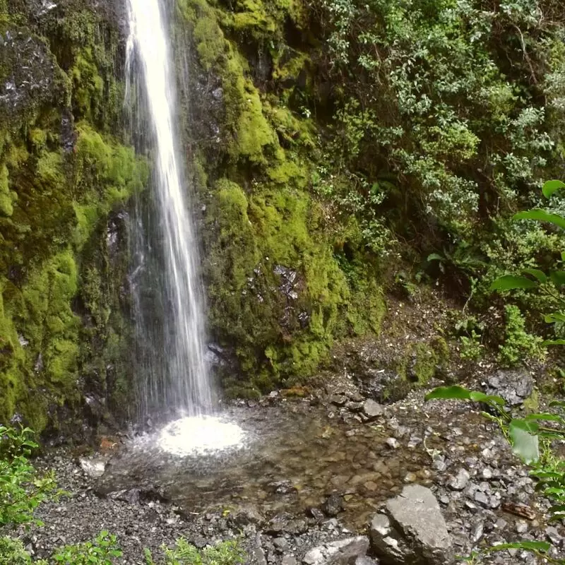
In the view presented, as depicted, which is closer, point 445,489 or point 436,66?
point 445,489

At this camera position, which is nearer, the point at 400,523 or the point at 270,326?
the point at 400,523

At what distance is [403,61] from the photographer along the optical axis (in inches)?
295

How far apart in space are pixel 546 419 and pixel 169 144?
5827 mm

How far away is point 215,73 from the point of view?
257 inches

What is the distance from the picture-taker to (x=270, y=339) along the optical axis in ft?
21.9

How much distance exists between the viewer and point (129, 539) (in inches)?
158

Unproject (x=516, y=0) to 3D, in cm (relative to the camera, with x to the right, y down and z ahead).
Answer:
(340, -409, 764)

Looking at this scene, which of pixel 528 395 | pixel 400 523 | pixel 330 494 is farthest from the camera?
pixel 528 395

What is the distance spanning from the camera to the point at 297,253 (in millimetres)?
6945

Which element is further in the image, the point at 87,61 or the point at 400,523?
the point at 87,61

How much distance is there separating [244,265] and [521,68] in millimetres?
5193

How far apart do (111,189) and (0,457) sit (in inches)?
111

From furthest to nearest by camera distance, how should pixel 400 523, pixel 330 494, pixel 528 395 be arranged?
pixel 528 395 > pixel 330 494 > pixel 400 523

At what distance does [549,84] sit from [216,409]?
645 cm

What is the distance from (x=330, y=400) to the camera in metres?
6.43

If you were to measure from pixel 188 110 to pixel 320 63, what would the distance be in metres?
2.25

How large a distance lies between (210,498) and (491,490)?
2.56m

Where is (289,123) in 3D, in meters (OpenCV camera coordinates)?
(0.10, -2.18, 7.21)

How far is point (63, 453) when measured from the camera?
512 centimetres

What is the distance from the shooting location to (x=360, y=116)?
7441 mm

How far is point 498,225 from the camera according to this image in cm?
732

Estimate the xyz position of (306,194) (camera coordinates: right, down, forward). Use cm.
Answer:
(33, -121, 721)
